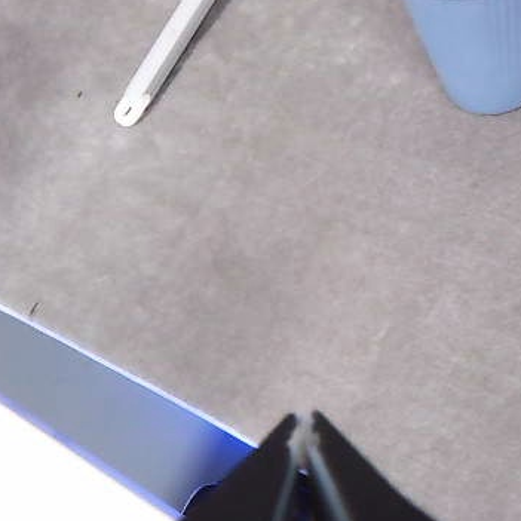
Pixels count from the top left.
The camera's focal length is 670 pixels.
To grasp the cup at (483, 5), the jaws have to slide right.
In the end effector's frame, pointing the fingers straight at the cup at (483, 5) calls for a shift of 71 mm to the right and 85 mm up.
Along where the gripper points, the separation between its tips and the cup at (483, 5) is 176 mm.
